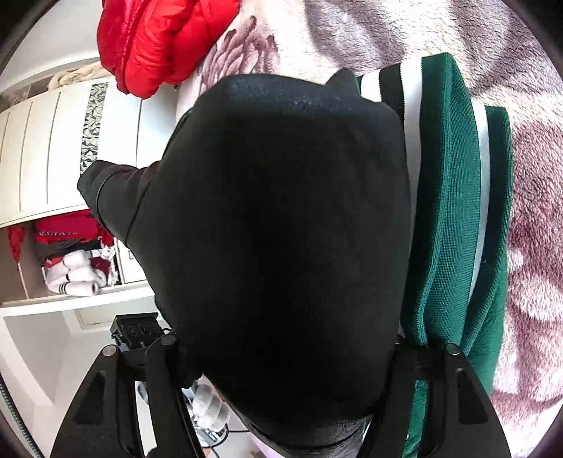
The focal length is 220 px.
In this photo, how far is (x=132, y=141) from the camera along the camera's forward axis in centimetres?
103.9

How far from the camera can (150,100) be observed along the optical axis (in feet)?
3.331

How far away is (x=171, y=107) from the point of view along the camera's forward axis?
1108mm

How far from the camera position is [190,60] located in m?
0.532

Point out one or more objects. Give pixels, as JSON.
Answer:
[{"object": "green garment", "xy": [454, 218]}, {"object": "open wardrobe shelf", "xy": [74, 299]}]

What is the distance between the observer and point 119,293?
1.416 m

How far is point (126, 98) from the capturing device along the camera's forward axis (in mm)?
920
